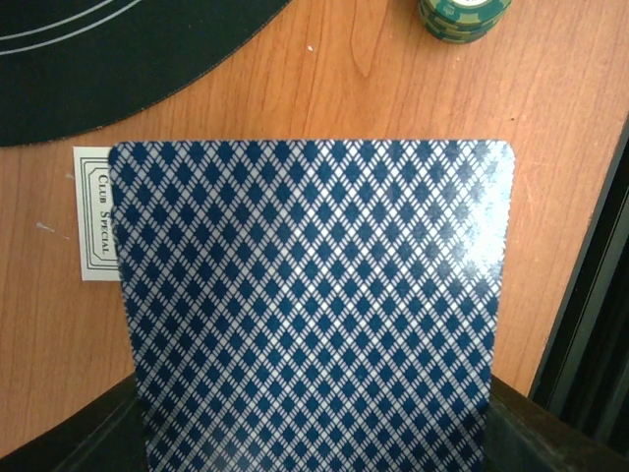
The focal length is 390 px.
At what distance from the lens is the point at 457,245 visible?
63 mm

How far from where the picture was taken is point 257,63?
0.188 metres

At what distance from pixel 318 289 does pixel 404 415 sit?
0.093ft

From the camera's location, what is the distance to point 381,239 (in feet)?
0.206

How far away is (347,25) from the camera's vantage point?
0.599 ft

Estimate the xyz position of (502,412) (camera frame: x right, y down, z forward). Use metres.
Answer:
(0.033, 0.030, 0.066)

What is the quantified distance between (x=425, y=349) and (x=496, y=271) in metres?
0.018

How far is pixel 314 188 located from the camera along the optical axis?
61 mm

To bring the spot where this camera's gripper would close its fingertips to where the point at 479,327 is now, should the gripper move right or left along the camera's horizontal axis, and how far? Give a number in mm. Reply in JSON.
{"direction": "right", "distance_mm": 28}

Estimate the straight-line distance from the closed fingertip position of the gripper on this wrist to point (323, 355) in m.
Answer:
0.032

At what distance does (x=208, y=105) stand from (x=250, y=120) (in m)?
0.022

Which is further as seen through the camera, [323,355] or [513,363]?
[513,363]

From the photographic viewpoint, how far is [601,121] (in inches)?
7.15

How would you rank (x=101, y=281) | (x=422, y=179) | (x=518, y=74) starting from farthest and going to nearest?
(x=101, y=281) → (x=518, y=74) → (x=422, y=179)

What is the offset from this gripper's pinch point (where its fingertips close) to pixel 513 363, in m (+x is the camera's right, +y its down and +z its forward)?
(0.106, 0.031, 0.105)

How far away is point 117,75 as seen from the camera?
190 mm

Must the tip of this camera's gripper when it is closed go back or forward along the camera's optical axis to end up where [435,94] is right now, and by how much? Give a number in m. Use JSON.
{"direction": "forward", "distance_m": 0.089}

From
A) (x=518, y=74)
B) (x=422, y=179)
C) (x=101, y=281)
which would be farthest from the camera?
(x=101, y=281)

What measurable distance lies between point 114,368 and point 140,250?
7.33 inches

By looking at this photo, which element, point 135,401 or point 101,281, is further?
point 101,281

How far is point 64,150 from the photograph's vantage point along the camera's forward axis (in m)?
0.200

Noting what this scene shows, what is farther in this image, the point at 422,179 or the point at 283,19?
the point at 283,19

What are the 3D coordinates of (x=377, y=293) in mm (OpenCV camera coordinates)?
(11, 9, 65)

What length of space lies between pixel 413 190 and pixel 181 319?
44 mm

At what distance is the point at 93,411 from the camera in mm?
63

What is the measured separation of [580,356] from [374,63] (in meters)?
0.198

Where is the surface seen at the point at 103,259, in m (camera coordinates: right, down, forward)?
(-0.100, 0.010, 0.184)
